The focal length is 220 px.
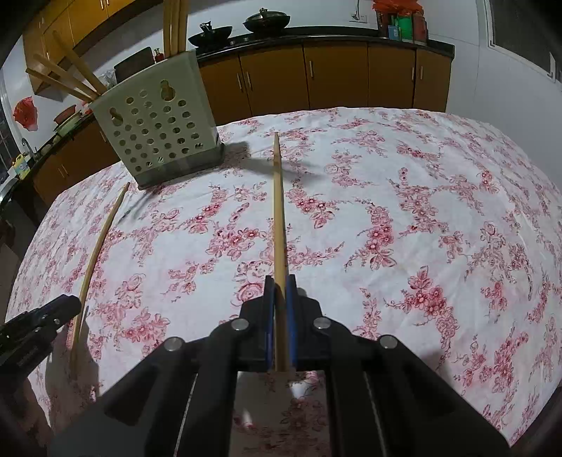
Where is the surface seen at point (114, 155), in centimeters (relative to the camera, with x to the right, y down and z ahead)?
(-135.9, -60.7, 131.4)

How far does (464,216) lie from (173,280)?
26.7 cm

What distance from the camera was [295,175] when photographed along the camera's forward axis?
21.8 centimetres

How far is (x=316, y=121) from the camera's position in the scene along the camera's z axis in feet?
0.988

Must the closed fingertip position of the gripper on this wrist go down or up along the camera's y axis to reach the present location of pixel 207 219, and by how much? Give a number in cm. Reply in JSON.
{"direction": "up", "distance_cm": 4.6}

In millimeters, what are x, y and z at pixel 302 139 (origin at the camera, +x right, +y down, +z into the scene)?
(30, -119, 267)

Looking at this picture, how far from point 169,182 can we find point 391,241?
261mm

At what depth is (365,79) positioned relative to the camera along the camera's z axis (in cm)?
109.1

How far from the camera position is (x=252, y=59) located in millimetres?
984

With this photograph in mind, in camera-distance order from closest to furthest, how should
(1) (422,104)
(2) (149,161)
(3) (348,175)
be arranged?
(3) (348,175), (2) (149,161), (1) (422,104)

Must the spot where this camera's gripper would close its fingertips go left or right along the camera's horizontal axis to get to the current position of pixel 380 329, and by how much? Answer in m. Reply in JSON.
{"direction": "right", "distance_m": 0.060}

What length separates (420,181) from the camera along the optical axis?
0.189 meters

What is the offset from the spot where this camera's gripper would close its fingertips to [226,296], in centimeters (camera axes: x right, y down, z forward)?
(-3.8, 1.0, 1.2)

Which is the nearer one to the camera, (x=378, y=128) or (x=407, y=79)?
(x=378, y=128)

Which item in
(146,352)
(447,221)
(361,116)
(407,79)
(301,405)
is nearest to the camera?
(301,405)

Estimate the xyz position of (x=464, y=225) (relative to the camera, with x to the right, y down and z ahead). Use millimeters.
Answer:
(169, -4, 143)

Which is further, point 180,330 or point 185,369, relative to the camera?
point 180,330

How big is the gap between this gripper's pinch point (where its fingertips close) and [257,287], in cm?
2.2

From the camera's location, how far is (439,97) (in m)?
1.105

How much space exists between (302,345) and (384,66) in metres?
1.617

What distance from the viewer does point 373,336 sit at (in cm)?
10.9

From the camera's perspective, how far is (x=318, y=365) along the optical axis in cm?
6.0

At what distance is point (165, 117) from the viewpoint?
0.191 meters

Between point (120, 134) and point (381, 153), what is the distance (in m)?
0.317

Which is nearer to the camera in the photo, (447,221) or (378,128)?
(447,221)

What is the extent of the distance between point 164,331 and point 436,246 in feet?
0.707

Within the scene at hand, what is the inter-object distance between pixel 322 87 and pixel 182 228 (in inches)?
54.04
